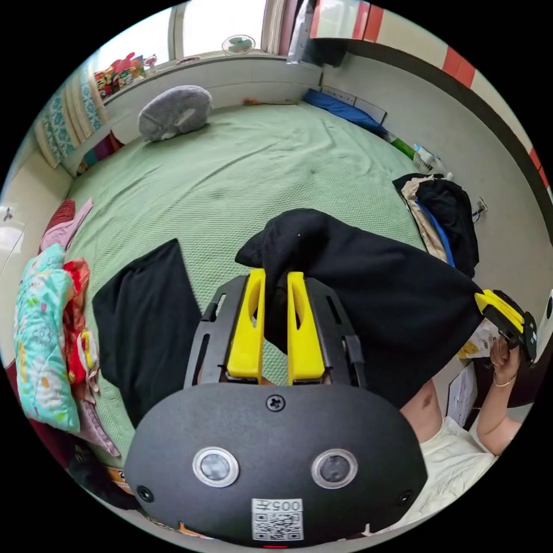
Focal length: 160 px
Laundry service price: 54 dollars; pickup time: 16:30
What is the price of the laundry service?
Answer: 54 dollars
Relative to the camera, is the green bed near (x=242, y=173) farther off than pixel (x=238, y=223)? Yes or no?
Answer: Yes.
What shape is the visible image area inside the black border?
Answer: The visible image area is round, like a circle.
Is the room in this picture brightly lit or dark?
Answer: Brightly lit
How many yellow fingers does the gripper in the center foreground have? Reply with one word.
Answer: Two
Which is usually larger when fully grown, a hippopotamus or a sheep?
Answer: A hippopotamus
